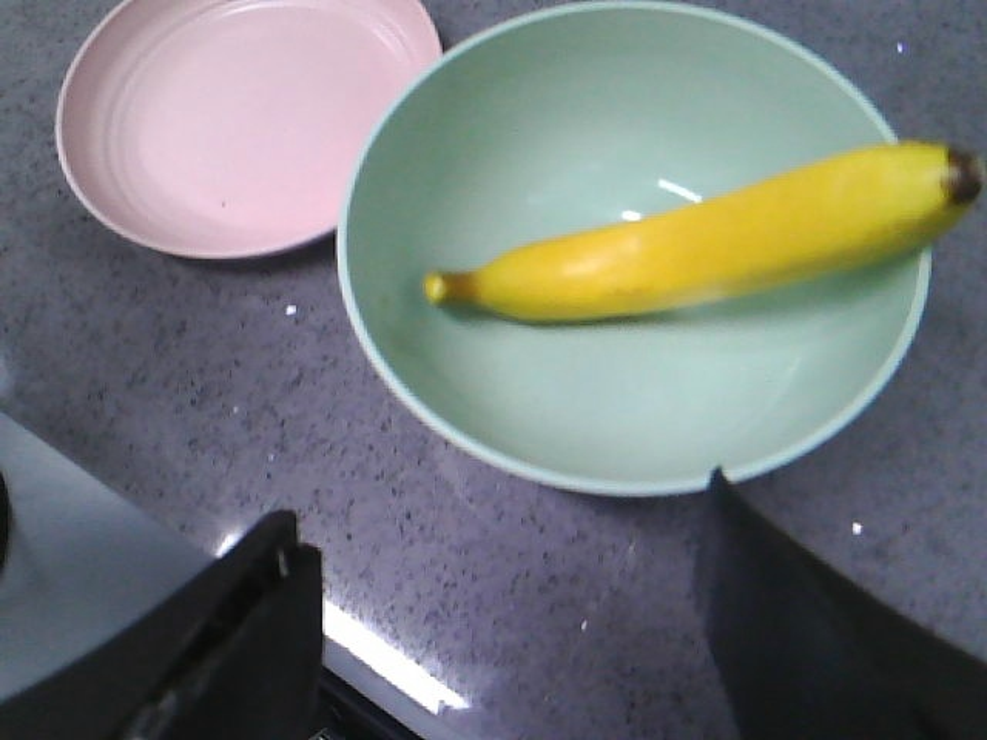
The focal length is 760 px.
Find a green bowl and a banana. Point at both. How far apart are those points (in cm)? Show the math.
Green bowl: at (588, 114), depth ≈ 33.0 cm
Banana: at (861, 207), depth ≈ 23.9 cm
Offset in the image plane ≈ 9.3 cm
Depth offset = 33.0 - 23.9 = 9.1 cm
Straight-line distance = sqrt(offset in the image plane^2 + depth offset^2) = sqrt(9.3^2 + 9.1^2) = 13.0 cm
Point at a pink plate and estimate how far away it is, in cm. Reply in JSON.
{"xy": [218, 119], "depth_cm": 40.3}
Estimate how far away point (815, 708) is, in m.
0.078
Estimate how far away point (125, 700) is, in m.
0.067
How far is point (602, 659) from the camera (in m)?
0.293
